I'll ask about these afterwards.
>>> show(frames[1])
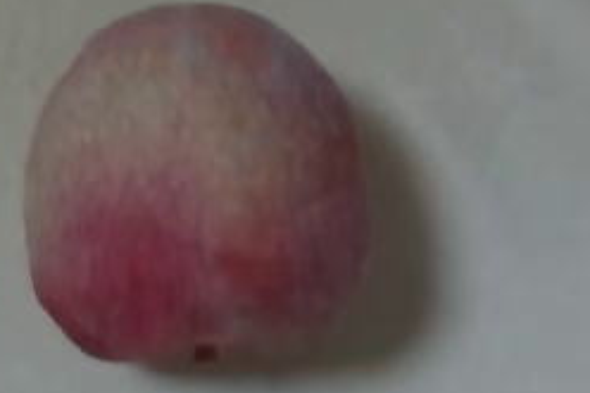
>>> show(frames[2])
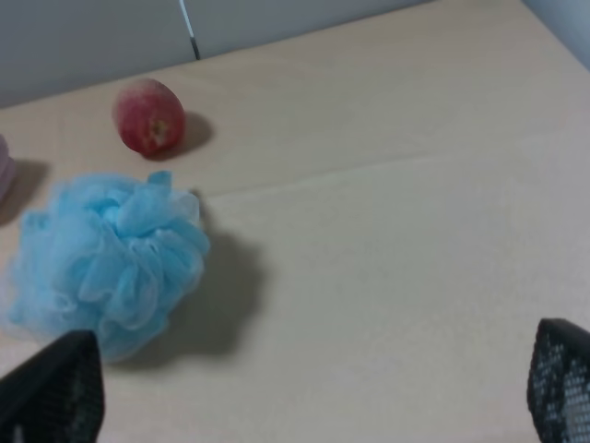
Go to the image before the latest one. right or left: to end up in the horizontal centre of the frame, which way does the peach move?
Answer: Right
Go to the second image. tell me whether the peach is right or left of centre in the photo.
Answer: Left
